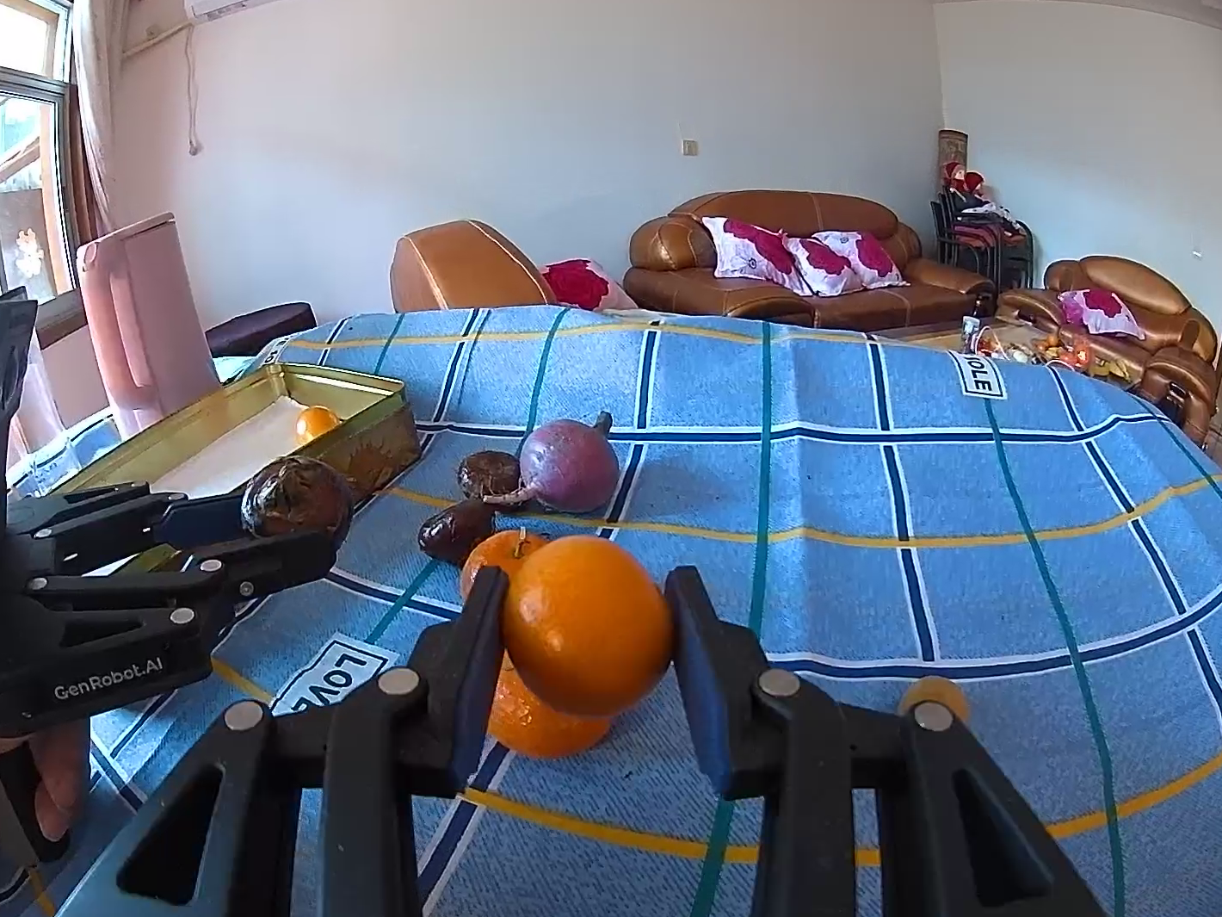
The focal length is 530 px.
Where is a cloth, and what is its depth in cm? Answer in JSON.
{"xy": [895, 526], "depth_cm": 23.6}
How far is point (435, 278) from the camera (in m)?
1.279
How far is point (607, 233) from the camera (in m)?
2.607
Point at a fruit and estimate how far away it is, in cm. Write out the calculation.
Position in the image: (584, 619)
Edge pixels: (521, 677), (649, 576)
Size in the image = √((649 − 521)² + (677 − 576)²) = 163 px
Real size ≈ 3.2 cm
Depth = focal length × real size ÷ size in the image = 530 × 3.2 ÷ 163 = 10.4 cm
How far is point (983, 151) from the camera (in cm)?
269.8
